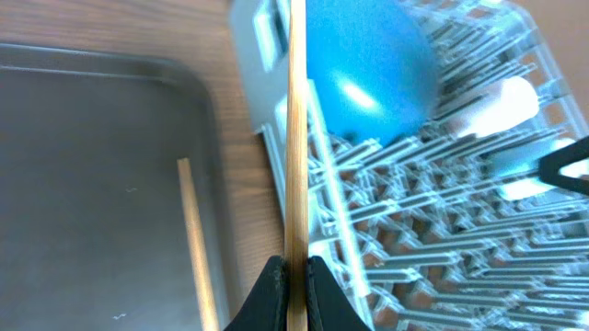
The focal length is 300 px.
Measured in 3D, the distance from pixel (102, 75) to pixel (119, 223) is 0.13 metres.
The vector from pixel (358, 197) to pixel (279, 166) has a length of 0.11 metres.
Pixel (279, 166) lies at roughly 0.26 metres from the camera.
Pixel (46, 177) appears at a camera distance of 0.21 metres.
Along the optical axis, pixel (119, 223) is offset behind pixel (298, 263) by 0.13 metres.
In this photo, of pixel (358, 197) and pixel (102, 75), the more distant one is pixel (358, 197).
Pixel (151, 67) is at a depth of 0.27 metres.
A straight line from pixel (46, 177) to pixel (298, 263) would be 0.22 metres long.
